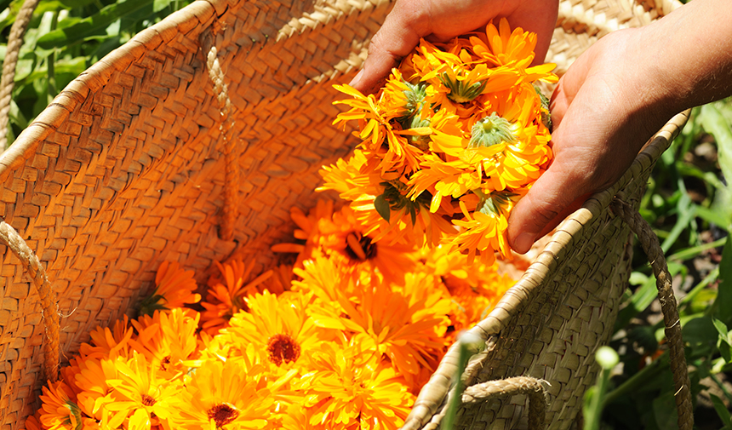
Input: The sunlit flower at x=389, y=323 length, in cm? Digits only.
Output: 7.0
